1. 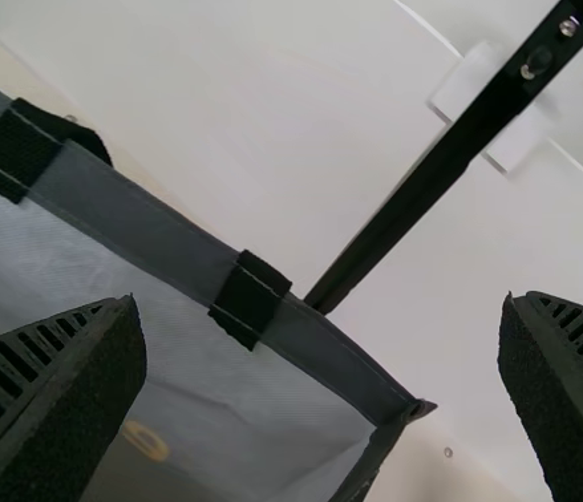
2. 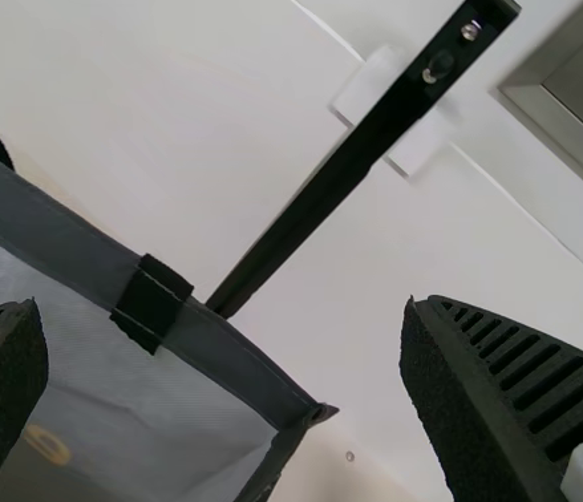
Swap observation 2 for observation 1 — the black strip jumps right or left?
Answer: right
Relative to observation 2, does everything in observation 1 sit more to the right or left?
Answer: right
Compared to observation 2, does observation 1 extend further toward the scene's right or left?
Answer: left
